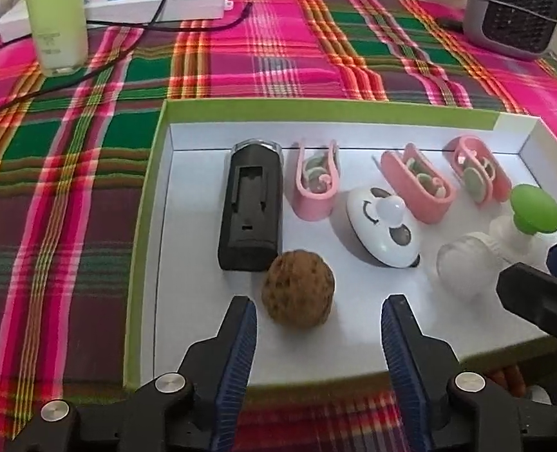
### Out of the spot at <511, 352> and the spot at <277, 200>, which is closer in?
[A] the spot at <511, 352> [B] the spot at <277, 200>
A

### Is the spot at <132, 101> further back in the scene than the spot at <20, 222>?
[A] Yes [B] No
A

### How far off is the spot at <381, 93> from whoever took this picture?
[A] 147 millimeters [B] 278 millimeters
B

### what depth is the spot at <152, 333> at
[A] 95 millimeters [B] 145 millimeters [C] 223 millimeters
B

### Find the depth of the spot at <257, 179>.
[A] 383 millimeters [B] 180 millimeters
B

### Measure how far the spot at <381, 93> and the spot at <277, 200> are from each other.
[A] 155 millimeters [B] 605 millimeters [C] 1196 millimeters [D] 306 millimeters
A

